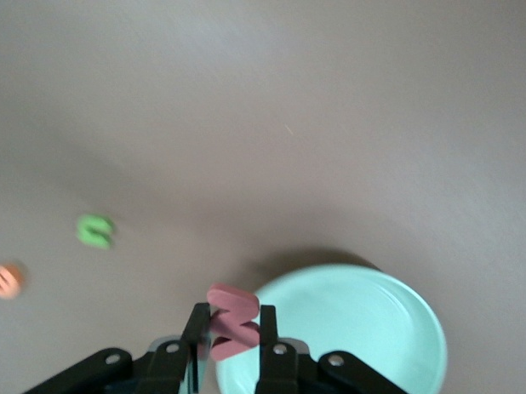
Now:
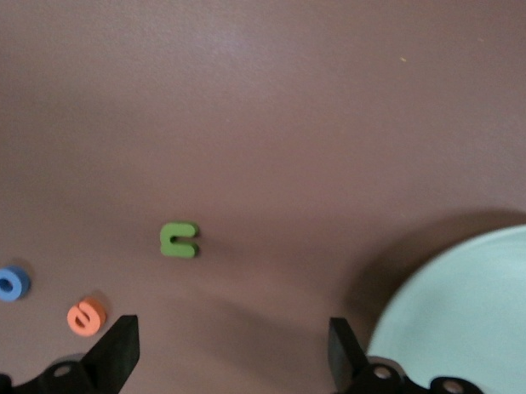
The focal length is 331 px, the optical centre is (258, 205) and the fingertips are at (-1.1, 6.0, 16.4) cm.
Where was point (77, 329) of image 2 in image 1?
out of view
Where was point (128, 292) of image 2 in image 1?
[46, 265]
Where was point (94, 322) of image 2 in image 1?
[13, 286]
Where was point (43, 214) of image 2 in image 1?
out of view
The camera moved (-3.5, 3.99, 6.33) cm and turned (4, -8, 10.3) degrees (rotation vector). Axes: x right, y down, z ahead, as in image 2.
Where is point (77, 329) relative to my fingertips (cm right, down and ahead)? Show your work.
Match in image 1: out of view, so can't triangulate
Depth by eye ≈ 24.2 cm
Right of the camera ≈ -13.4 cm
Down from the camera ≈ 9.2 cm
Offset = (right, down, depth) − fingertips = (-13.4, 9.2, 24.2) − (-1.1, 6.0, 16.4) = (-12.3, 3.2, 7.8) cm
Between the fingers? no
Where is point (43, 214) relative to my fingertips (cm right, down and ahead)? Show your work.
Match in image 1: out of view, so can't triangulate
Depth by eye ≈ 23.5 cm
Right of the camera = (x − centre x) × depth ÷ focal length = (43 − 258) × 23.5 ÷ 331 = -15.3 cm
Down from the camera = (y − centre y) × depth ÷ focal length = (214 − 205) × 23.5 ÷ 331 = 0.6 cm
Offset = (right, down, depth) − fingertips = (-15.3, 0.6, 23.5) − (-1.1, 6.0, 16.4) = (-14.2, -5.4, 7.1) cm
Between the fingers? no
